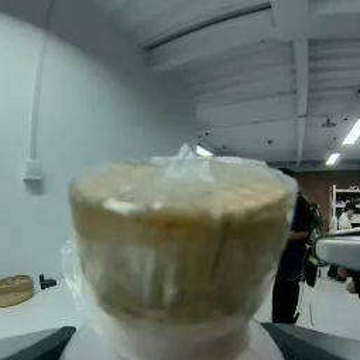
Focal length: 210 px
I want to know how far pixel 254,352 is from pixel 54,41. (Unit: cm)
158.5
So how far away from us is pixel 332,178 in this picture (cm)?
540.0
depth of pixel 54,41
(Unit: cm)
110.1
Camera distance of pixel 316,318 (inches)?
81.1
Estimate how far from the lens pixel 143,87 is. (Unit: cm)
186.0
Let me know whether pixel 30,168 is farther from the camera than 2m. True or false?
False
